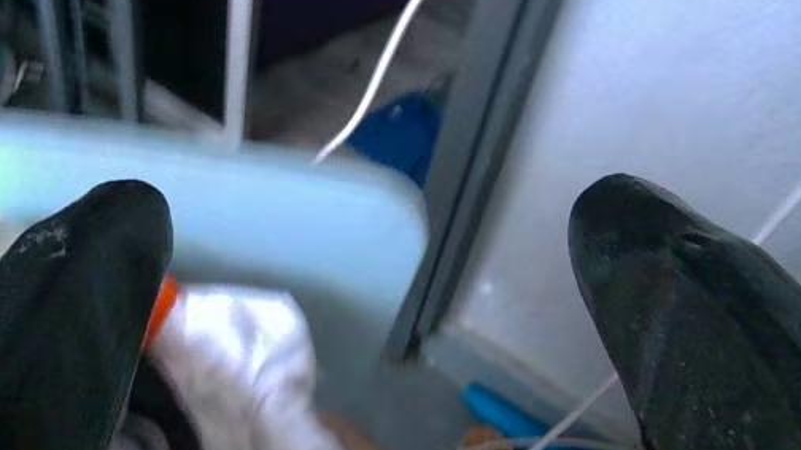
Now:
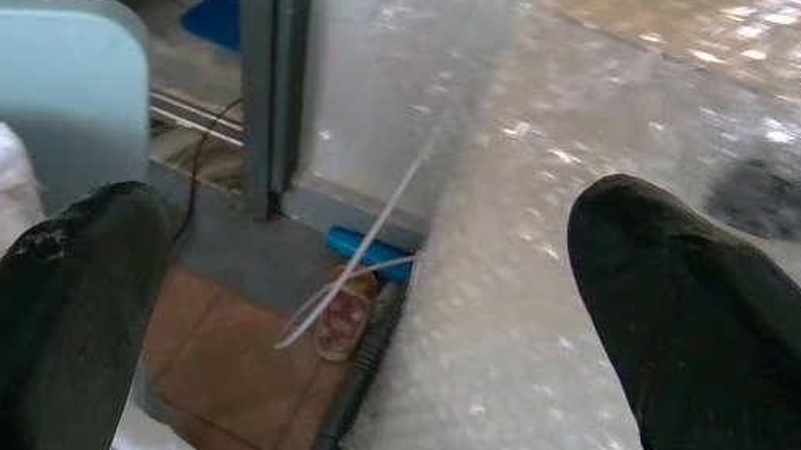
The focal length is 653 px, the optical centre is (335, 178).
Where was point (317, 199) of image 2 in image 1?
[461, 350]
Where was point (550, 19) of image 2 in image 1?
out of view
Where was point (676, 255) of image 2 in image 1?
on the gripper
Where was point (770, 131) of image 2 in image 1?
out of view
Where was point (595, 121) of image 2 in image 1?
out of view
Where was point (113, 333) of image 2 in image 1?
on the gripper
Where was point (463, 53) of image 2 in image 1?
out of view
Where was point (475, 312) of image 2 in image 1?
out of view
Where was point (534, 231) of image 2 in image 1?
out of view
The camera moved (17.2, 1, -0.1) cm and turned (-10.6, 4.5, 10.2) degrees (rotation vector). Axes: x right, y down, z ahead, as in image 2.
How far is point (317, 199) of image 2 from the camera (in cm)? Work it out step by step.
Match in image 1: (461, 350)
Lens distortion: small
With the camera's turn undone = (461, 350) rotated by (10.6, -4.5, -10.2) degrees = (423, 205)
Parallax in x = 423 - 317 = 106 px
Pixels from centre = 423 - 335 = 88 px
Depth = (focal length * move right - pixels from centre * move ahead) / parallax = (653 * 17.2 - 88 * (-0.1)) / 106 = (11231.6 - (-8.8)) / 106 = 11240.4 / 106 = 106.0 cm
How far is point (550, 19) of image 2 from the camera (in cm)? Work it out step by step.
Match in image 1: out of view, so can't triangulate
Depth by eye ~ 16.5 cm
